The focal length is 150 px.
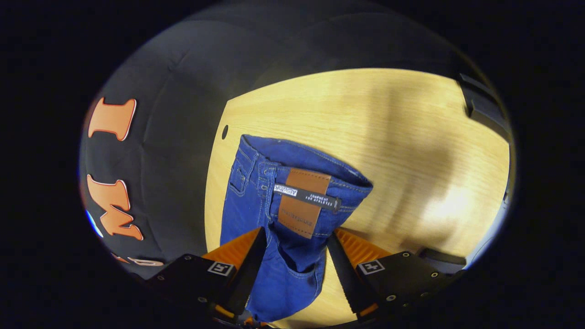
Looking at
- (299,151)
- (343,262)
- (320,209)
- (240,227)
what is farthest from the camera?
(240,227)

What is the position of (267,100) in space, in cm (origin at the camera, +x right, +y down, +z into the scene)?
(-5.3, -15.3, 26.2)

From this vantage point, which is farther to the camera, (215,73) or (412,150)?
(215,73)

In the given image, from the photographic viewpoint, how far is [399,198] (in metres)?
0.092

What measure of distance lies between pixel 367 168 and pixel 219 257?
0.145m

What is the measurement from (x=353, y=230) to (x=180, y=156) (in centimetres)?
59.2

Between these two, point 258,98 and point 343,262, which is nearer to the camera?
point 343,262

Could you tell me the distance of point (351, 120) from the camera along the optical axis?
133mm

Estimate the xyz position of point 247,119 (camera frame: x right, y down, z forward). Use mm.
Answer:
(-106, -129, 310)

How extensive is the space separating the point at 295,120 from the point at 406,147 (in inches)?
5.66

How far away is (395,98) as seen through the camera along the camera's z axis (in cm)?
9.8

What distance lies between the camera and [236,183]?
0.923ft

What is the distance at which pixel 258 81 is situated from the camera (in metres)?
0.501

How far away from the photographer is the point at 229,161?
0.347m

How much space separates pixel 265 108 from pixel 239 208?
8.88 inches

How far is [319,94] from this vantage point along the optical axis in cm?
16.7

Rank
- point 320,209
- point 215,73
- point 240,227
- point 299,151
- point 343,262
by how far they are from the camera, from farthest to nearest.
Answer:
1. point 215,73
2. point 240,227
3. point 299,151
4. point 320,209
5. point 343,262

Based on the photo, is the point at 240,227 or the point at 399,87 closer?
the point at 399,87

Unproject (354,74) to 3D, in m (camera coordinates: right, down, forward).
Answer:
(0.073, -0.127, 0.130)

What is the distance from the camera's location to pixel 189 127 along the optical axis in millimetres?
430

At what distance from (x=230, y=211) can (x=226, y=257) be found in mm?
239

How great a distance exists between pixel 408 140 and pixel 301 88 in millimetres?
171

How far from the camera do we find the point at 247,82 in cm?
49.6
